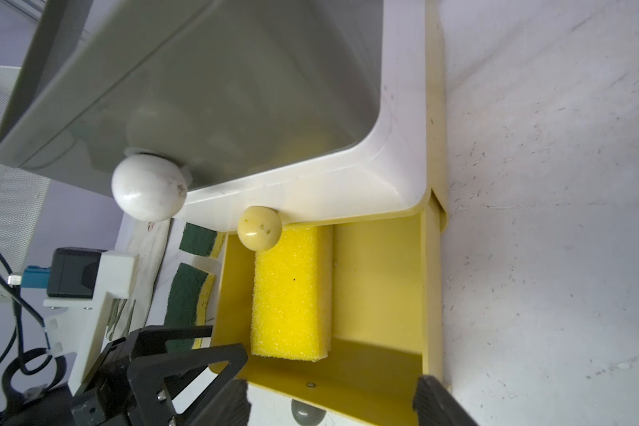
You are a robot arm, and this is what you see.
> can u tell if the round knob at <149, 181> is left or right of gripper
left
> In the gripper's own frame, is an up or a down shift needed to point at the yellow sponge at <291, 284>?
down
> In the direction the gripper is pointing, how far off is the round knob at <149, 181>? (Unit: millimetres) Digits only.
48
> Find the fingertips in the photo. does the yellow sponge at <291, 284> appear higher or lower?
higher
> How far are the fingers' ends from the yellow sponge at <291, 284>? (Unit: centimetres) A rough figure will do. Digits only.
14
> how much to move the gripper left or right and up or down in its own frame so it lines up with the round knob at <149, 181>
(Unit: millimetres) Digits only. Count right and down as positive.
[-76, -57]
